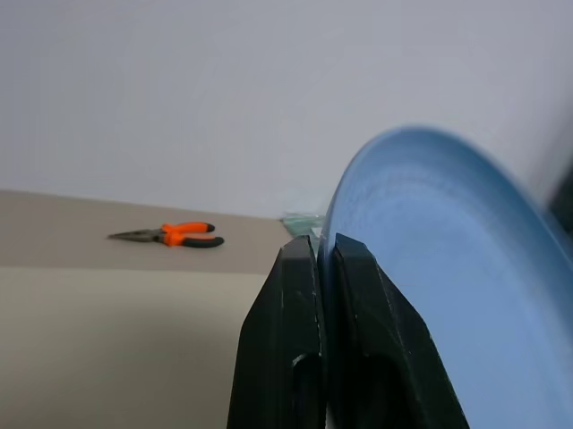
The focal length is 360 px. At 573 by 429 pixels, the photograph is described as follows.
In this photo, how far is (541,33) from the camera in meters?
0.788

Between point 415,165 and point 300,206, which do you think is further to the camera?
point 300,206

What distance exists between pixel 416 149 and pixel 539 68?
90.8cm

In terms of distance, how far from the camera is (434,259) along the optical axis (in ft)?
0.527

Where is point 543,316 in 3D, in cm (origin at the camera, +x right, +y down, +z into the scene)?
(13.9, 5.5, 18.9)

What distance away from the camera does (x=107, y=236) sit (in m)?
0.488

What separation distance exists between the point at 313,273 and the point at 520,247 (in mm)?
176

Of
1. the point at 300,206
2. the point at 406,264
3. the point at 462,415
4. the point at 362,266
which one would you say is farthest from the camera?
the point at 300,206

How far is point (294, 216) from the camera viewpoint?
2.419 feet

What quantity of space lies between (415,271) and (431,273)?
0.012m

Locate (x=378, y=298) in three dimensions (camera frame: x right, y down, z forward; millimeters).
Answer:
(18, 16, 68)

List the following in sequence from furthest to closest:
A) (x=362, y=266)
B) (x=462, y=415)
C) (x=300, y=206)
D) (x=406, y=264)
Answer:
(x=300, y=206), (x=406, y=264), (x=362, y=266), (x=462, y=415)

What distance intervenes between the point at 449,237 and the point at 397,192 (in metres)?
0.042

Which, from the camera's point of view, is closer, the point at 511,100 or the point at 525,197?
the point at 525,197

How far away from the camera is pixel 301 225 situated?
2.328 feet

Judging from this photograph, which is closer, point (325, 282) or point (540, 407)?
point (325, 282)

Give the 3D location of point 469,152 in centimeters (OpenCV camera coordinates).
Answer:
(9.7, -3.4, 18.6)

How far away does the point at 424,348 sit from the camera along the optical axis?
6.2 cm

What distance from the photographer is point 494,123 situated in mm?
851

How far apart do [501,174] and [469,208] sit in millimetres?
29

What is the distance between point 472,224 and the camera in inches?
7.35

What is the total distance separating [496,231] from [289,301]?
0.173 meters

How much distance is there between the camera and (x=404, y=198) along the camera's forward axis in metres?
0.158
